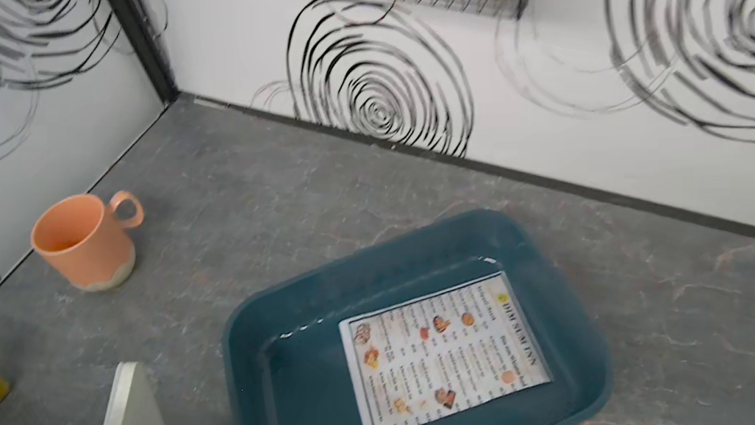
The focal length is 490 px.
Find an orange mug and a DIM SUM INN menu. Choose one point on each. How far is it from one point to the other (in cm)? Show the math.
Orange mug: pixel (84, 244), depth ≈ 58.9 cm
DIM SUM INN menu: pixel (441, 354), depth ≈ 55.2 cm
Gap across the image ≈ 43.8 cm
Depth gap = 58.9 − 55.2 = 3.7 cm
Straight-line distance = √(gap across the image² + depth gap²) = √(43.8² + 3.7²) = 44.0 cm
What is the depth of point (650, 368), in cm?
52.5
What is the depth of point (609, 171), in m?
0.669
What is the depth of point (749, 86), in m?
0.525
